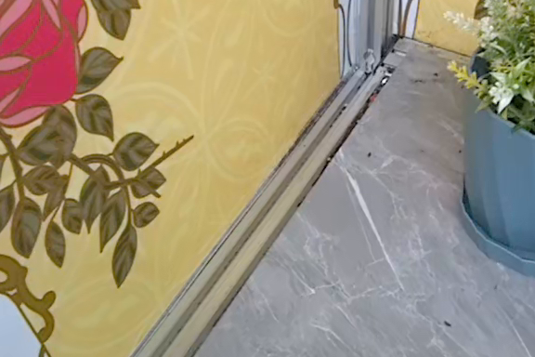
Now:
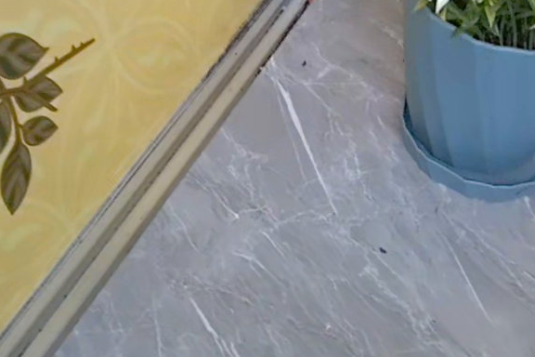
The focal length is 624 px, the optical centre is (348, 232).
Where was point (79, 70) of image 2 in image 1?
[180, 162]
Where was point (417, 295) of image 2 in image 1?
out of view
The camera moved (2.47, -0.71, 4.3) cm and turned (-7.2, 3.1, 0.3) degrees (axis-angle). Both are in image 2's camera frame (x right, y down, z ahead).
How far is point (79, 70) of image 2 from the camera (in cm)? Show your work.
Same point in image 1: (180, 162)
Lens distortion: small, but non-square pixels can throw off triangulation
Estimated depth ≈ 41.2 cm
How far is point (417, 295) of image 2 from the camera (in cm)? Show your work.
Same point in image 1: out of view, so can't triangulate
Estimated depth ≈ 40.7 cm
